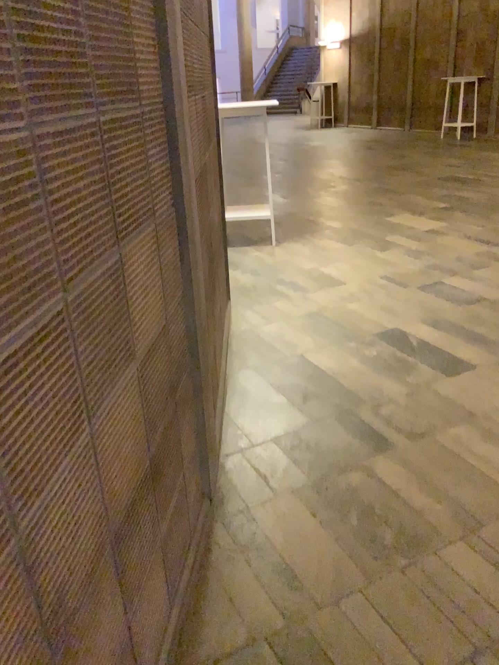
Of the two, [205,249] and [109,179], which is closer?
[109,179]

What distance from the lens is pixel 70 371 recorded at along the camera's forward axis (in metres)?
0.89

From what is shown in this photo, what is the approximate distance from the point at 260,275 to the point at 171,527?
2820 millimetres

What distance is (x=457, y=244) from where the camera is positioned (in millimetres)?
4562

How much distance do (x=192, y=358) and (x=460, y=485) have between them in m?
1.07

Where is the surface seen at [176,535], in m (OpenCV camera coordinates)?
(-0.21, 0.60, 1.58)

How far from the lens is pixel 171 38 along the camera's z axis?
140 centimetres

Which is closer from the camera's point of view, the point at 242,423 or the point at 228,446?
the point at 228,446

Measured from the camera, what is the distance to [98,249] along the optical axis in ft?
3.30

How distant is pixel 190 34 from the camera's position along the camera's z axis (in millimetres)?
1522

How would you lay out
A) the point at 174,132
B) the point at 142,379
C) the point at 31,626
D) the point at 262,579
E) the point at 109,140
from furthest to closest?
the point at 262,579 → the point at 174,132 → the point at 142,379 → the point at 109,140 → the point at 31,626

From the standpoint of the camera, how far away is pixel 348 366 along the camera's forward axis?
282 centimetres

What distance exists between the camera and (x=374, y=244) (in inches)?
185

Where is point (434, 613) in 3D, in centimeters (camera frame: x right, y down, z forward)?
(51, 79, 152)

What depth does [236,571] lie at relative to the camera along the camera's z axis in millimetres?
1676

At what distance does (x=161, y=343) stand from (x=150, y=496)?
1.24 feet

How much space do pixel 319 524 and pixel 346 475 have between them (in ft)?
0.90

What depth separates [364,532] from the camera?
1.79m

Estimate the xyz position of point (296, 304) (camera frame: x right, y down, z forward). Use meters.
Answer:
(0.31, -0.14, 3.62)

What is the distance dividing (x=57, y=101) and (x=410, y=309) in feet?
9.56

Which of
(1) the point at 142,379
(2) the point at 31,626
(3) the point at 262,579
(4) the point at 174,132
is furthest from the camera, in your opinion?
(3) the point at 262,579

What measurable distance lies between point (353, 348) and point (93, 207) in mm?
2218

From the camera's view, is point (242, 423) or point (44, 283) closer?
point (44, 283)
